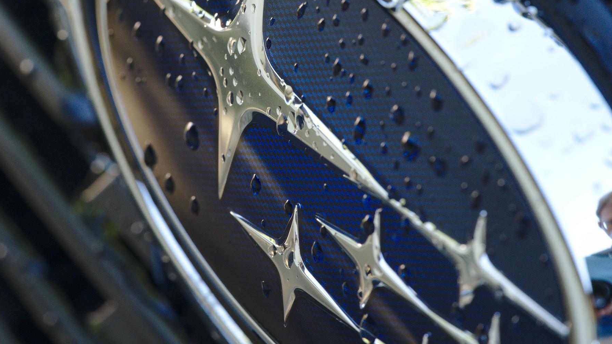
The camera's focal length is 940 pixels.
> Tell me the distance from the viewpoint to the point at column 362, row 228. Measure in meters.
0.14 meters
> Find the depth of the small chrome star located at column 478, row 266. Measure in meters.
0.13 meters
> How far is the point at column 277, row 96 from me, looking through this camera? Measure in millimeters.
142 millimeters
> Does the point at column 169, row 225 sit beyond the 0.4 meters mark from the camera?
No
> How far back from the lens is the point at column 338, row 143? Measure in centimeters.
14 centimeters
